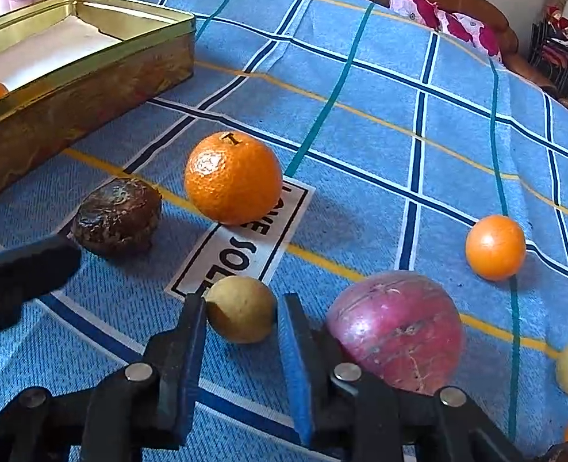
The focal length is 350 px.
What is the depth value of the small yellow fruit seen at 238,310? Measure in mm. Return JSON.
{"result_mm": 120}
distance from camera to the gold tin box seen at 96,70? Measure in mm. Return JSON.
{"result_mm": 173}
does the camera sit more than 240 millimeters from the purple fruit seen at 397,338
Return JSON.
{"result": false}
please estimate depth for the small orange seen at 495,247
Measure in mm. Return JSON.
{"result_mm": 168}
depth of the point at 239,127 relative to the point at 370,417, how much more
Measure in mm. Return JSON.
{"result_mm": 159}
